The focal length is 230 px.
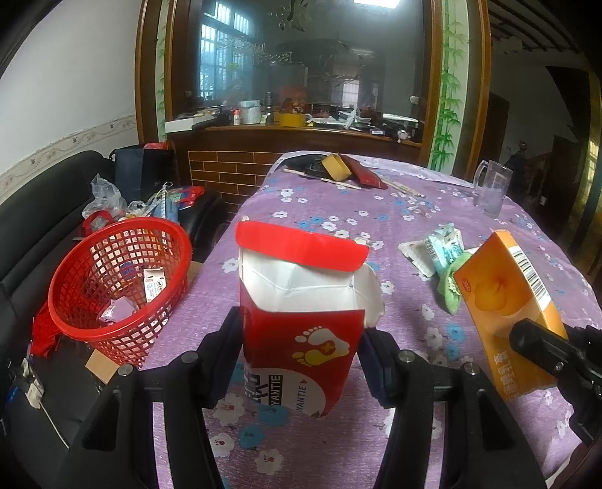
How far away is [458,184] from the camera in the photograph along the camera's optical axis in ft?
2.091

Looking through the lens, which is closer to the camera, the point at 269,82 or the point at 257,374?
the point at 257,374

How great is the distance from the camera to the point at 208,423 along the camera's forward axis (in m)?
0.123

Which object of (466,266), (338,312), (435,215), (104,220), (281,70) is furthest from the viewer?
(281,70)

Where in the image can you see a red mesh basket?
(117,282)

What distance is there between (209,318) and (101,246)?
22.8cm

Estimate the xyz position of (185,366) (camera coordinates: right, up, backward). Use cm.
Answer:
(-4.0, -4.1, -6.8)

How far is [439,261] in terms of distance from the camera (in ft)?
0.820

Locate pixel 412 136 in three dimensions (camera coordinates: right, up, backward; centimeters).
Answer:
(48.2, 48.7, -81.0)

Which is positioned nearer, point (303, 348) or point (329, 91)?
point (303, 348)

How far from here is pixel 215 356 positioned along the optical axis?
76 millimetres

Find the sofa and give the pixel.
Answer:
[45, 210]

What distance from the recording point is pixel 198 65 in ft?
2.887

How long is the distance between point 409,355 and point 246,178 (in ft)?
3.372

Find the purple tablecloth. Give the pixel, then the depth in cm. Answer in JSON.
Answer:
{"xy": [339, 218], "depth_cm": 38.3}

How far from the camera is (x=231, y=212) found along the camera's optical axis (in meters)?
1.118

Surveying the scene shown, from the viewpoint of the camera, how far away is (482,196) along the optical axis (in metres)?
0.489

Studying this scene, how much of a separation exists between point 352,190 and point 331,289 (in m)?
0.446

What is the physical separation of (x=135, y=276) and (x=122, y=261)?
3.5 centimetres

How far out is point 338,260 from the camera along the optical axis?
0.280ft
